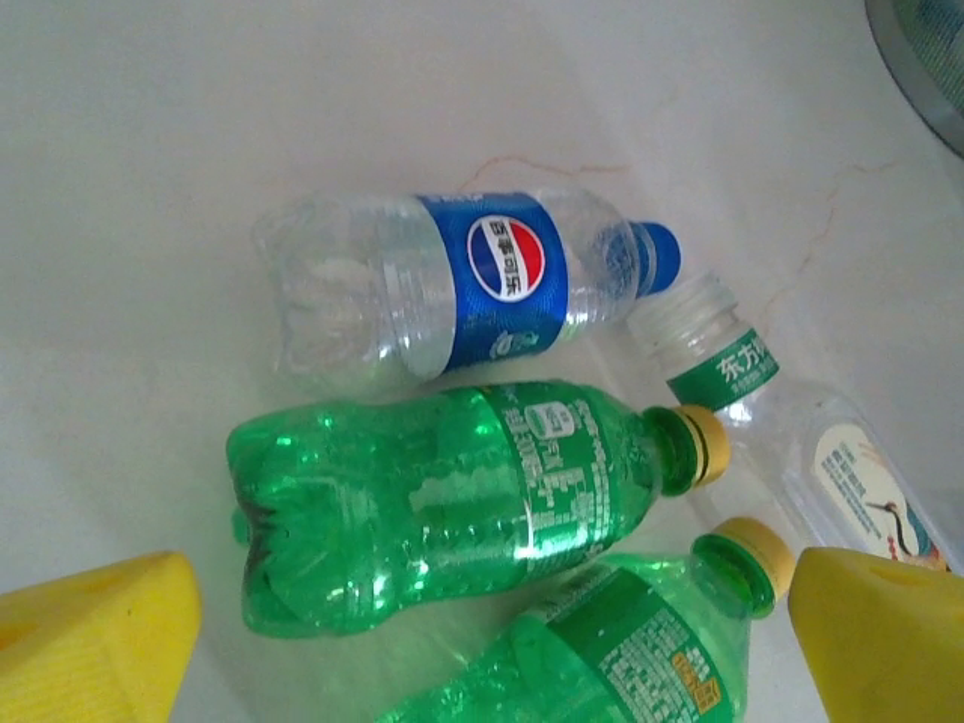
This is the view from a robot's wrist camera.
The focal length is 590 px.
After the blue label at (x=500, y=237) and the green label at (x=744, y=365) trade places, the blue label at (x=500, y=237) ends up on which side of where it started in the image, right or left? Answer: Right.
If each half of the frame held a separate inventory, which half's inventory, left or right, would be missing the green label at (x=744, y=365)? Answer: Left.
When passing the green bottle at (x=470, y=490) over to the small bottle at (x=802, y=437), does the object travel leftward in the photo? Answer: No.
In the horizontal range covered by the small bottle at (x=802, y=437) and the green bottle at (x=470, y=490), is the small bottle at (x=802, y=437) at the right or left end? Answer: Right.
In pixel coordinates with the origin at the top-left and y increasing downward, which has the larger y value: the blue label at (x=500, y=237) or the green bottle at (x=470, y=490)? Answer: The green bottle.
